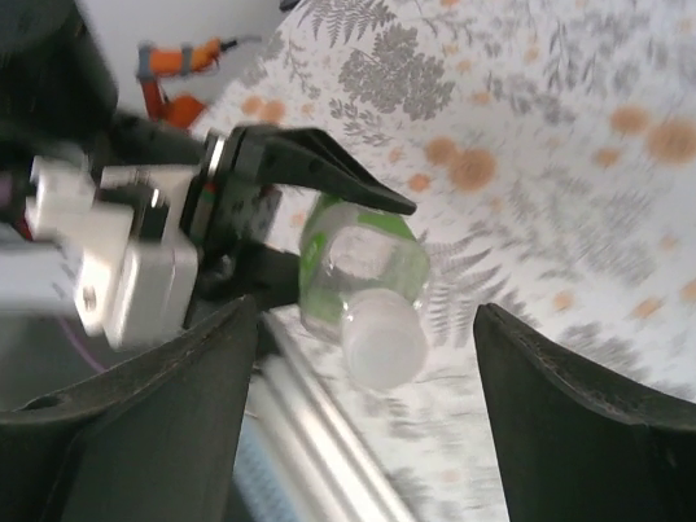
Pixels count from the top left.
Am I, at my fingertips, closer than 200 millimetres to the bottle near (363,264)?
Yes.
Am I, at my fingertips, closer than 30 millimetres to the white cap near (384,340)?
No.
